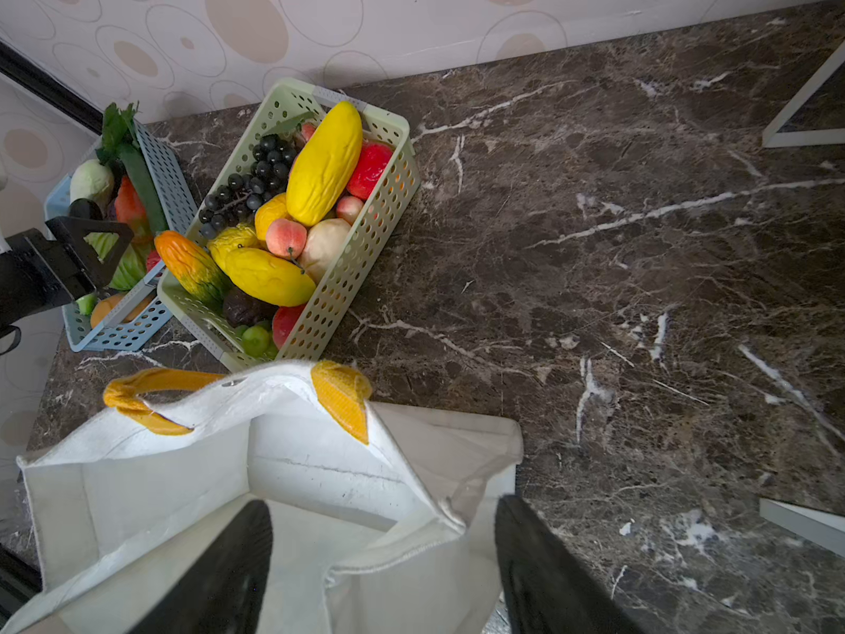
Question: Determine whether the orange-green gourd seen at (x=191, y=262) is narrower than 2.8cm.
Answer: No

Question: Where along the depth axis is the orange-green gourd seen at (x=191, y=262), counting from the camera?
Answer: 0.405m

